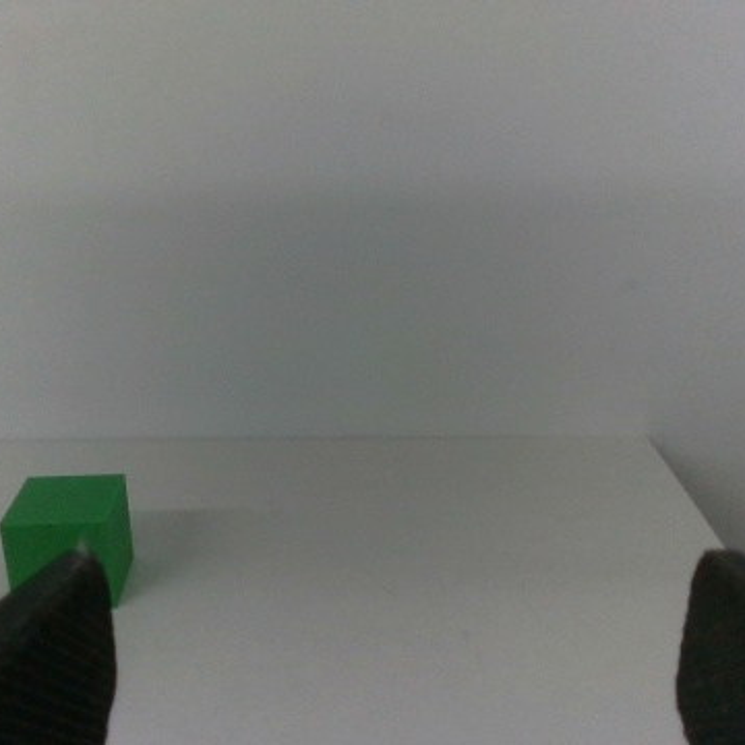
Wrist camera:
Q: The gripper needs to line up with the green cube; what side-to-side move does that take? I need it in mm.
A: left 142
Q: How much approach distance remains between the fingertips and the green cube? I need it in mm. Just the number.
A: 295
